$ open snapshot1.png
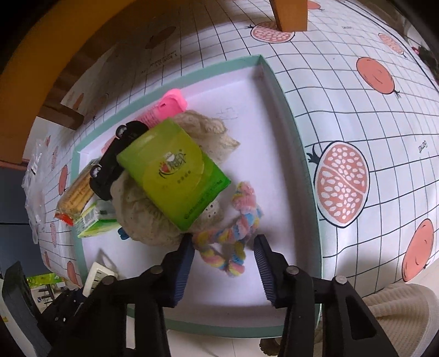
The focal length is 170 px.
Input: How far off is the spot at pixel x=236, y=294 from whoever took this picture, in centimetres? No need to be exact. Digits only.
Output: 13
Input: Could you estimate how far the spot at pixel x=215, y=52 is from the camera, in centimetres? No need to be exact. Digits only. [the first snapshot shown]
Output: 16
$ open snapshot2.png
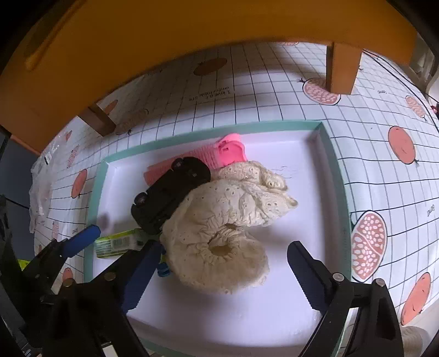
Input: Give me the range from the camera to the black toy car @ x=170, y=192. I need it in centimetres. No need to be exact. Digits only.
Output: 13
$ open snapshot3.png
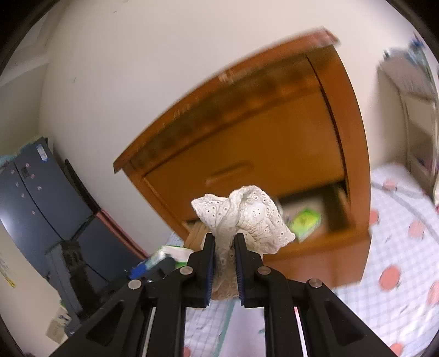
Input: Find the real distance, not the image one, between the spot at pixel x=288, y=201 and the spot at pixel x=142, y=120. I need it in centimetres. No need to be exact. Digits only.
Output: 77
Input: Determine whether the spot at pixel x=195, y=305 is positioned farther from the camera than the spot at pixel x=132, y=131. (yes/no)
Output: no
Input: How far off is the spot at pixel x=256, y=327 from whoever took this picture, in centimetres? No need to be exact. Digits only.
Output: 33
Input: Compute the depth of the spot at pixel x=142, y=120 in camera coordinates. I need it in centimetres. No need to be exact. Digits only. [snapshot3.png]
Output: 73
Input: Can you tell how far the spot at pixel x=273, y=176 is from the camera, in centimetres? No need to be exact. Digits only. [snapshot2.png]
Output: 14
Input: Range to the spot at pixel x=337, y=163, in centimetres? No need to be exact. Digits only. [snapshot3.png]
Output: 21
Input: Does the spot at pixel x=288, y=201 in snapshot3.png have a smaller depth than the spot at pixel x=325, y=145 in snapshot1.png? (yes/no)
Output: no
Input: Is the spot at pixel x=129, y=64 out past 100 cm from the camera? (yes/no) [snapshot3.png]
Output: no
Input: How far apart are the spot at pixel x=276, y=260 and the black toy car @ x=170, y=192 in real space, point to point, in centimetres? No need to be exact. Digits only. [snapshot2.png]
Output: 11
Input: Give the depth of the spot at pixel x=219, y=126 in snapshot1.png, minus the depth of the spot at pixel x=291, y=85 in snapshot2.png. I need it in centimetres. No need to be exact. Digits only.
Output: -7
